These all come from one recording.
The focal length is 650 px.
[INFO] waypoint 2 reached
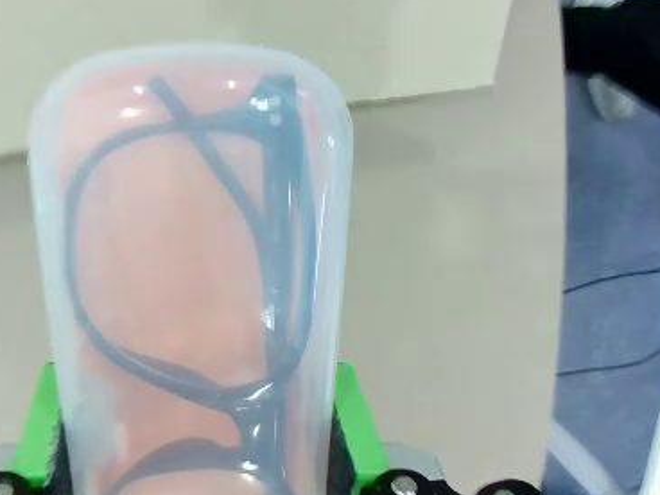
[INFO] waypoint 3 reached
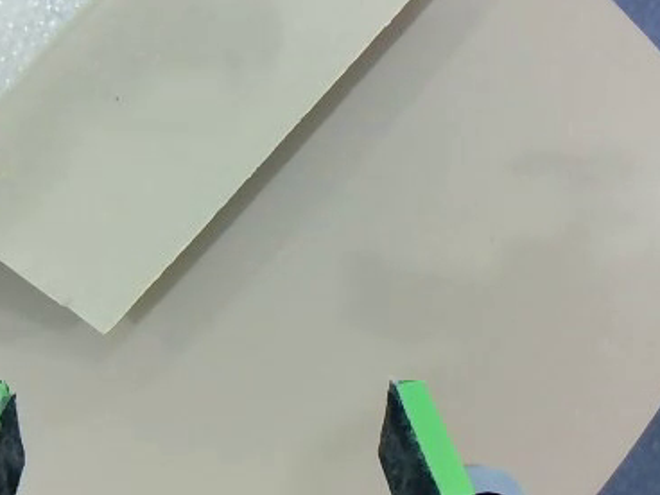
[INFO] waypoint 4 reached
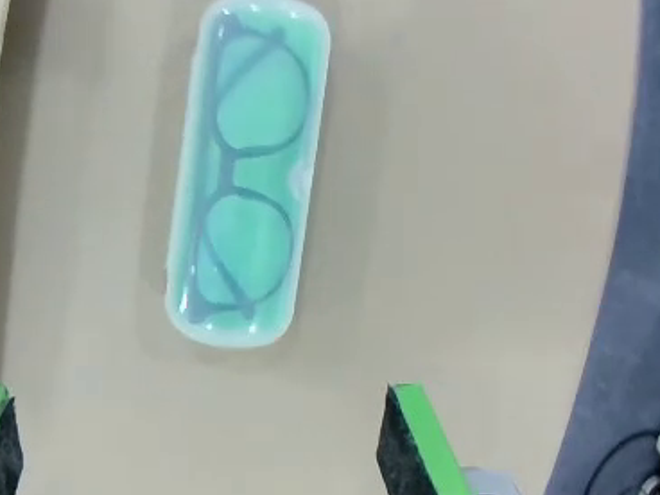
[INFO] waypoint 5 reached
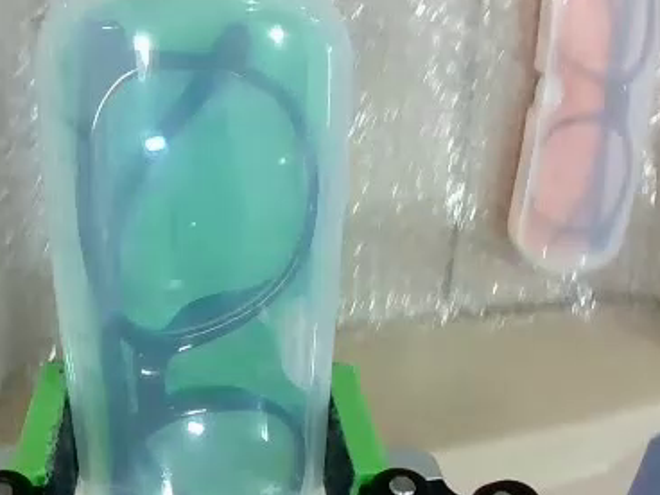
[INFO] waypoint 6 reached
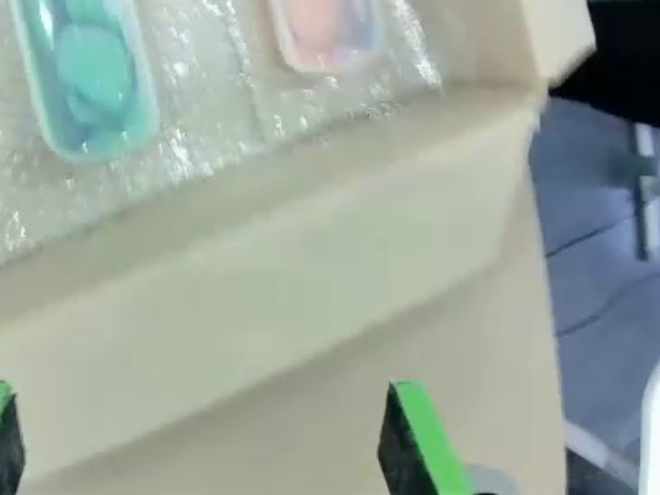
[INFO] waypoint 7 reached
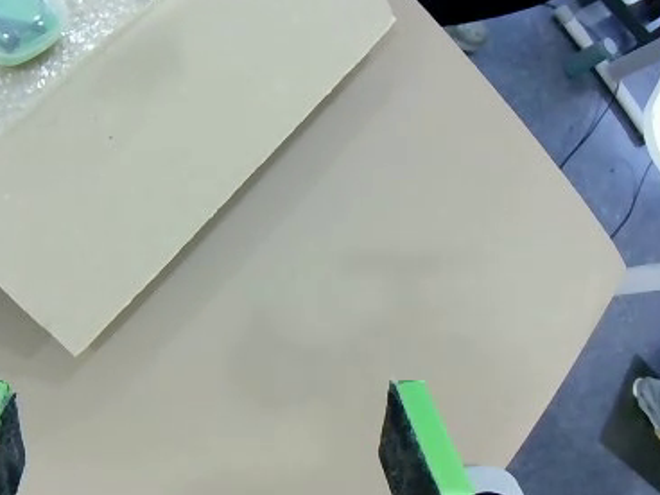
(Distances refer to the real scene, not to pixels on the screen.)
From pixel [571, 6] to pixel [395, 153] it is 68.6 inches.
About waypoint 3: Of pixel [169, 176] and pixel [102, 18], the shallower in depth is pixel [102, 18].
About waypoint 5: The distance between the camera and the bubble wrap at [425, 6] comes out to 10.3 inches.
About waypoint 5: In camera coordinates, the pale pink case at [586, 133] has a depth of 11.1 inches.
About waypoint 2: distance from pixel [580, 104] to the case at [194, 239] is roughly 57.1 inches
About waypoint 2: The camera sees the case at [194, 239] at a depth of 4.8 inches.
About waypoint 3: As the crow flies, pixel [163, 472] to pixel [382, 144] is 9.7 inches.
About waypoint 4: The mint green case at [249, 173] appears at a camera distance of 11.3 inches.
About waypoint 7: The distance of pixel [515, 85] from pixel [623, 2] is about 24.8 inches.
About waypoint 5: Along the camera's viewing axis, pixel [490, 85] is 11.1 inches out.
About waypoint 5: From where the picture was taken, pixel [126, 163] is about 4.5 inches away.
